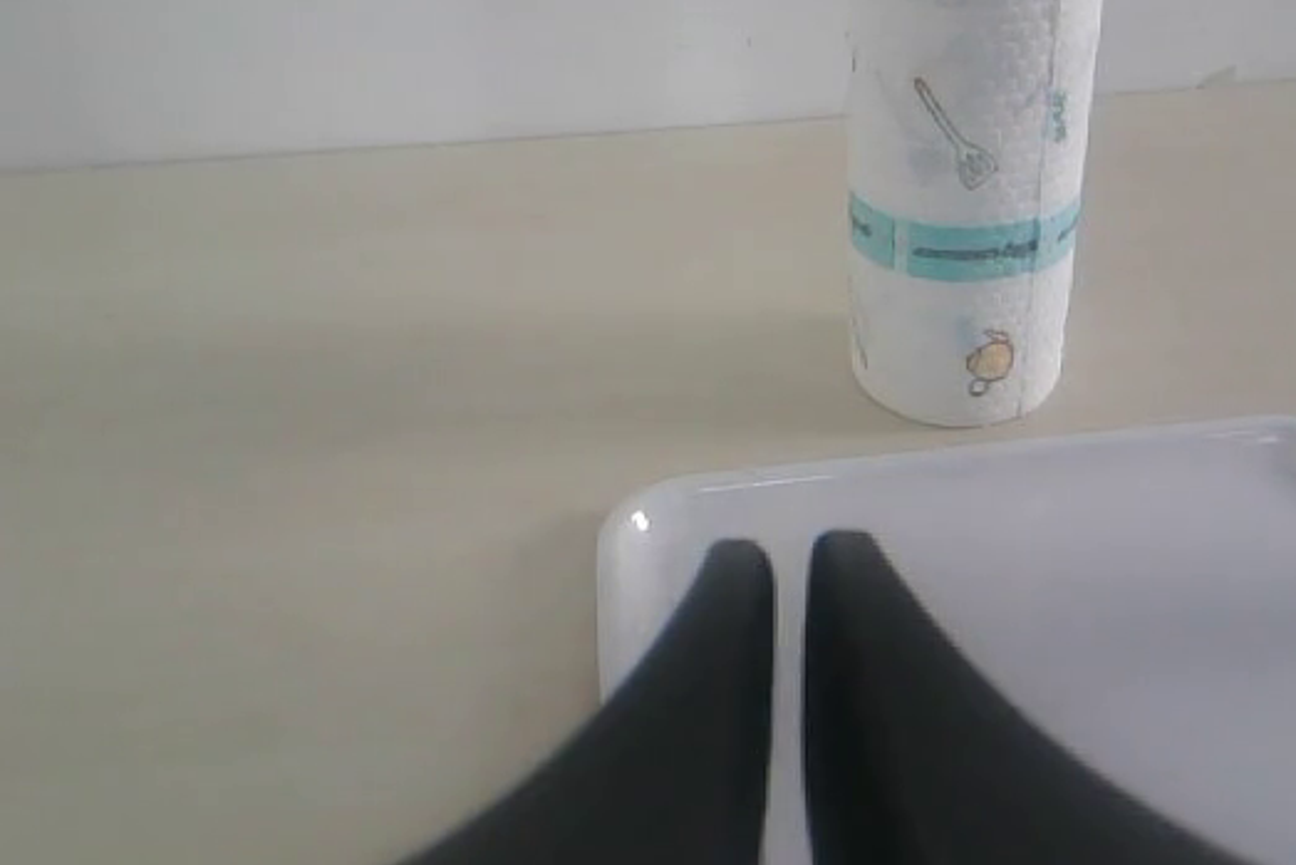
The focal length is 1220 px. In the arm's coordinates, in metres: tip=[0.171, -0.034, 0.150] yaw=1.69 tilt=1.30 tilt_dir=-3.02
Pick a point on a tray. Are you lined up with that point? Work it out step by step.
Tray: at (1190, 635)
Spot straight below the gripper: below the image
Error right in the image ≈ 0.116 m
Error up in the image ≈ 0.162 m
Image right, in the arm's axes = (cos(yaw), sin(yaw)) = (cos(1.69), sin(1.69)) = (-0.119, 0.993)
Image up, in the arm's axes = (-sin(yaw), cos(yaw)) = (-0.993, -0.119)
Move = error right × image right + error up × image up = 0.116 × (-0.119, 0.993) + 0.162 × (-0.993, -0.119) = (-0.175, 0.096) m
Goal = tip + move = (0.171, -0.034) + (-0.175, 0.096) = (-0.004, 0.062) m
Distance to move = √((-0.175)² + 0.096²) = 0.200 m
Lined up (within 0.02 m)? 0.200 ≥ 0.02, so no
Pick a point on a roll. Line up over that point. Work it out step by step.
Roll: at (972, 112)
Spot straight below the gripper: below the image
Error right in the image ≈ 0.056 m
Error up in the image ≈ 0.272 m
Image right, in the arm's axes = (cos(yaw), sin(yaw)) = (cos(1.69), sin(1.69)) = (-0.119, 0.993)
Image up, in the arm's axes = (-sin(yaw), cos(yaw)) = (-0.993, -0.119)
Move = error right × image right + error up × image up = 0.056 × (-0.119, 0.993) + 0.272 × (-0.993, -0.119) = (-0.277, 0.023) m
Goal = tip + move = (0.171, -0.034) + (-0.277, 0.023) = (-0.106, -0.011) m
Distance to move = √((-0.277)² + 0.023²) = 0.278 m
Lined up to begin with (within 0.02 m)? 0.278 ≥ 0.02, so no
